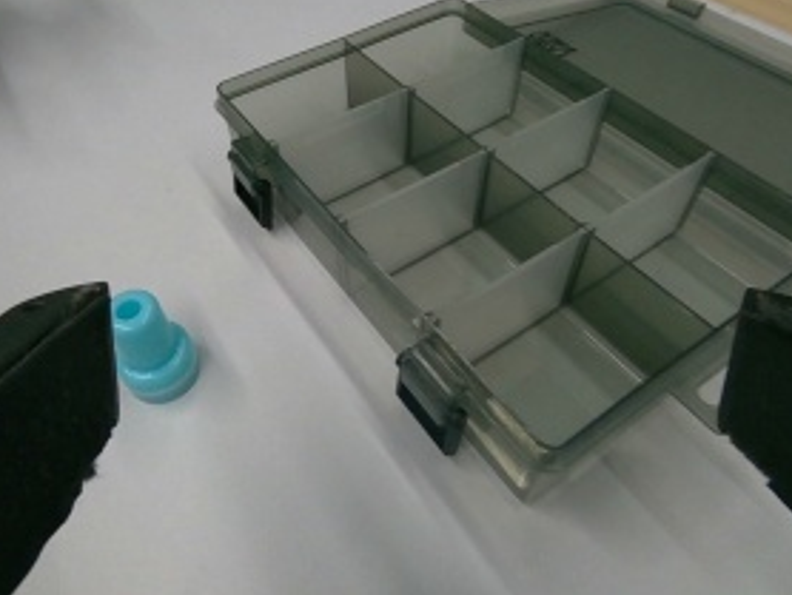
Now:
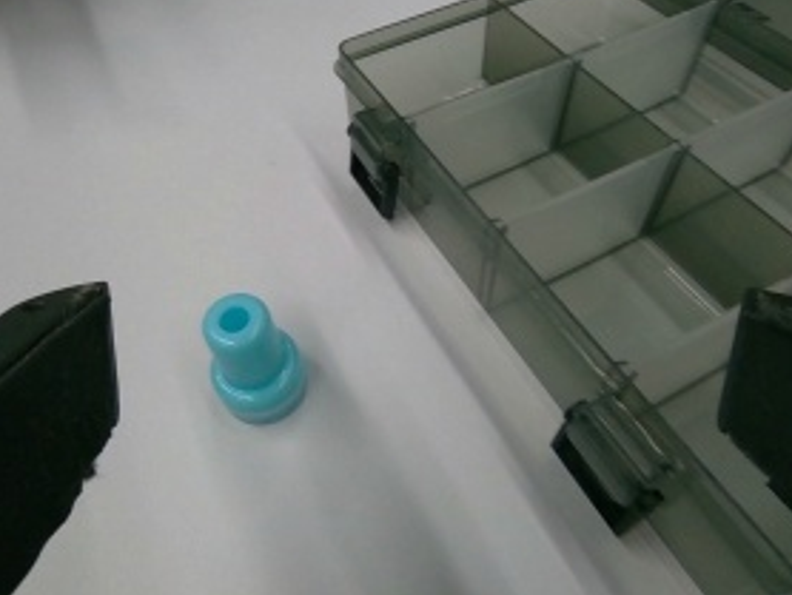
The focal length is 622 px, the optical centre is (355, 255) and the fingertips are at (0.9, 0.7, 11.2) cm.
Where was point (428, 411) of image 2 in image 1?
[301, 379]
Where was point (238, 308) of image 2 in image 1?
[131, 301]
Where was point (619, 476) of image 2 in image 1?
[434, 402]
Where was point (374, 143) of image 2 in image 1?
[248, 165]
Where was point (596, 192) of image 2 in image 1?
[422, 190]
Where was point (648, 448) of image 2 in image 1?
[450, 375]
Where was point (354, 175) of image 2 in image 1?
[238, 194]
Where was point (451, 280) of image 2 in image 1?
[321, 275]
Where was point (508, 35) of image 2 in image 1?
[363, 72]
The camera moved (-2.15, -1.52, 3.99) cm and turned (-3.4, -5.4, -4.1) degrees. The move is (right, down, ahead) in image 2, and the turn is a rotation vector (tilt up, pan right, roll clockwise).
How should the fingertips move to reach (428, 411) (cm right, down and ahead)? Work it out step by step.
Same point in image 1: (301, 379)
Lens distortion: small
Without the rotation = (301, 379) rotated by (3.4, 5.4, 4.1) degrees = (353, 339)
Parallax in x = 353 - 428 = -75 px
Pixels from centre = 353 - 355 = -2 px
Depth = (focal length · move right - pixels from centre · move ahead) / parallax = (622 · (-2.15) - (-2) · 3.99) / (-75) = (-1337.3 - (-7.98)) / (-75) = -1329.32 / (-75) = 17.7 cm
Right of the camera = (x - centre x) · depth / focal length = (428 - 355) · 17.7 / 622 = 2.1 cm
Down from the camera = (y - centre y) · depth / focal length = (411 - 255) · 17.7 / 622 = 4.4 cm
From the fingertips = (right, down, depth) - fingertips = (2.1, 4.4, 17.7) - (0.9, 0.7, 11.2) = (1.2, 3.7, 6.5) cm
Would the fingertips close on that exact spot? no
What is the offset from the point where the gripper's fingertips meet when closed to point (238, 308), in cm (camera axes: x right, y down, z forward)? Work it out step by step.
Same point in image 1: (131, 301)
Lens distortion: small
Without the rotation = (131, 301) rotated by (3.4, 5.4, 4.1) degrees = (194, 250)
Parallax in y = 250 - 308 = -58 px
Pixels from centre = 250 - 255 = -5 px
Depth = (focal length · move down - pixels from centre · move ahead) / parallax = (622 · (-1.52) - (-5) · 3.99) / (-58) = (-945.44 - (-19.95)) / (-58) = -925.49 / (-58) = 16.0 cm
Right of the camera = (x - centre x) · depth / focal length = (238 - 355) · 16.0 / 622 = -3.0 cm
Down from the camera = (y - centre y) · depth / focal length = (308 - 255) · 16.0 / 622 = 1.4 cm
From the fingertips = (right, down, depth) - fingertips = (-3.0, 1.4, 16.0) - (0.9, 0.7, 11.2) = (-3.9, 0.7, 4.8) cm
Would the fingertips close on that exact spot? no
